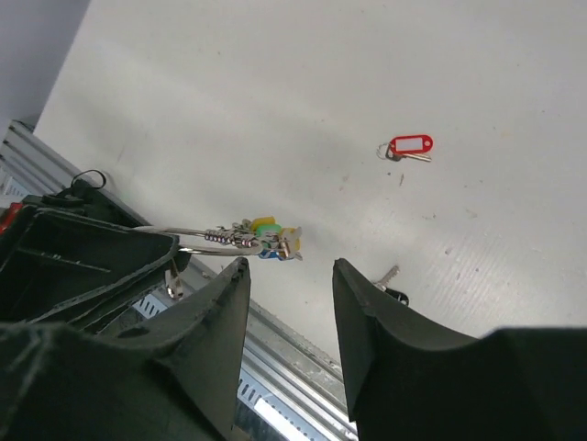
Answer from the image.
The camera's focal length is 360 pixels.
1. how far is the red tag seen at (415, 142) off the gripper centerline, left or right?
Right: 142 mm.
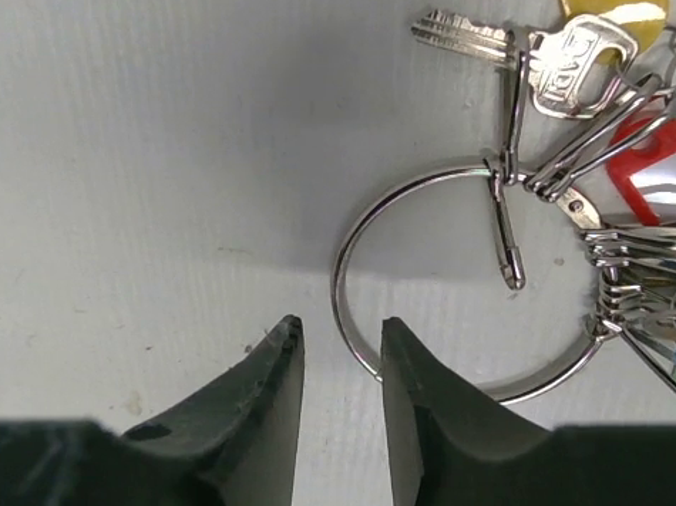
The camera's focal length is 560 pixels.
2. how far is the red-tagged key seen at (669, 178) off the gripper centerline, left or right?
Right: 86 mm.
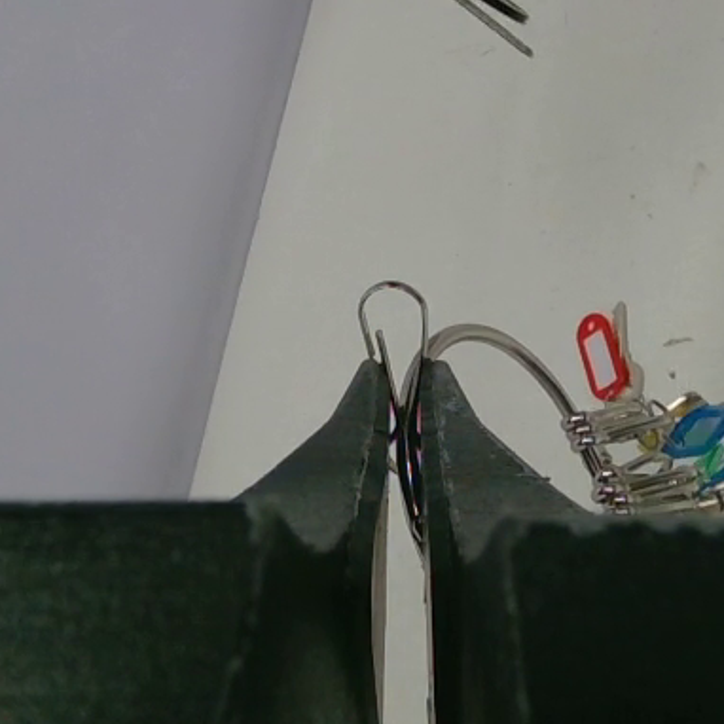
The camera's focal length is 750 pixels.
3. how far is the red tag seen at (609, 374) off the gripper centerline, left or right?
Right: 98 mm.
